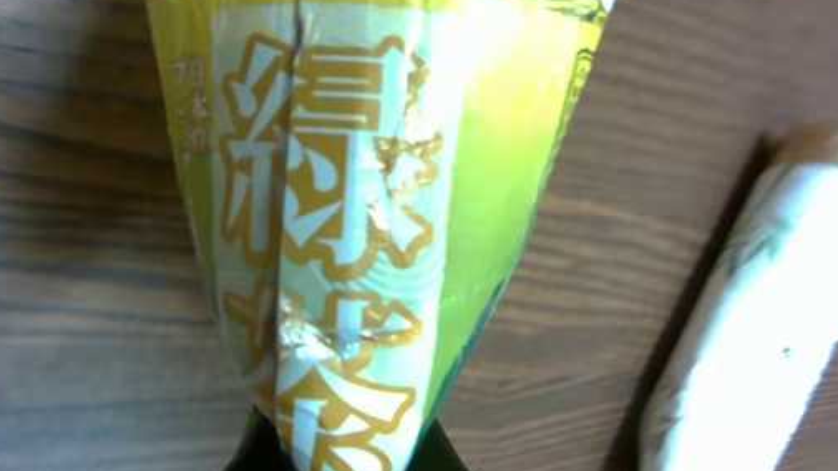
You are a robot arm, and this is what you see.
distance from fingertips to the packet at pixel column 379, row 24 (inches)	2.6
